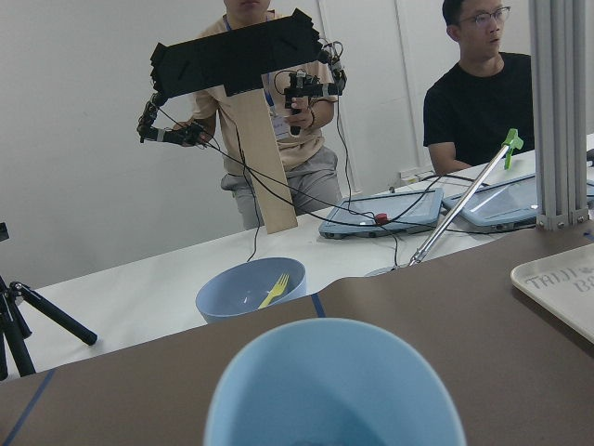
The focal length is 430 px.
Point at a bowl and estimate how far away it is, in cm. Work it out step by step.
Location: (234, 293)
Opposite edges: (196, 302), (305, 270)
Apparent size = √((305 - 196)² + (302 - 270)²) = 114 px
Actual size ≈ 19.5 cm
Distance = focal length × actual size / apparent size = 430 × 19.5 / 114 = 73.6 cm
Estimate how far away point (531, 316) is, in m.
0.484
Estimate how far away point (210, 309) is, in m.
0.747
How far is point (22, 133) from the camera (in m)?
2.204
